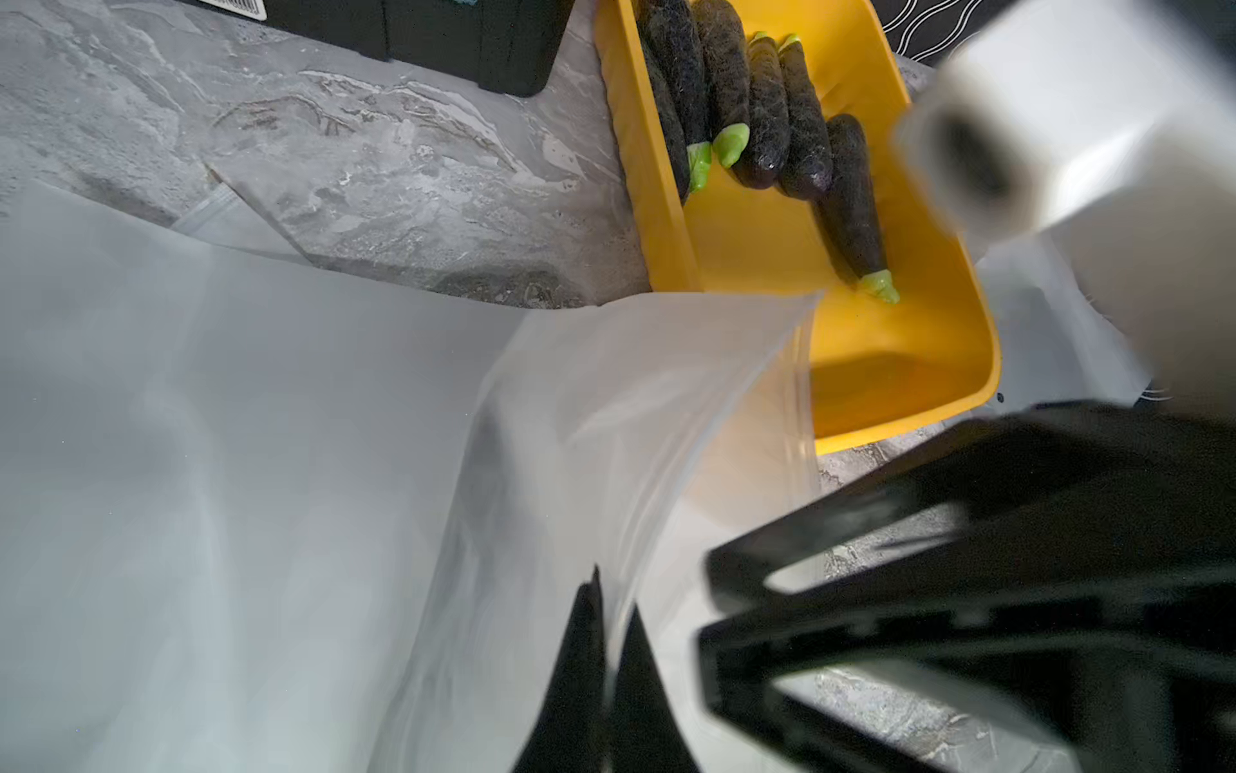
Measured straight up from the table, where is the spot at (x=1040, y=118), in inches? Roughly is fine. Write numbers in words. Nine inches.
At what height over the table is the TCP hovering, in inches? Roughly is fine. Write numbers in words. Six inches.
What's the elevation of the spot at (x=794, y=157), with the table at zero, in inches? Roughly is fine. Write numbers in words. One inch.
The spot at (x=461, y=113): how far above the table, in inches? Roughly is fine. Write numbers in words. Zero inches.
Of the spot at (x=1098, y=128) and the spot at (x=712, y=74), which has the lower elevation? The spot at (x=712, y=74).
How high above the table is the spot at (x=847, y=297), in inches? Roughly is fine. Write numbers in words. Zero inches.
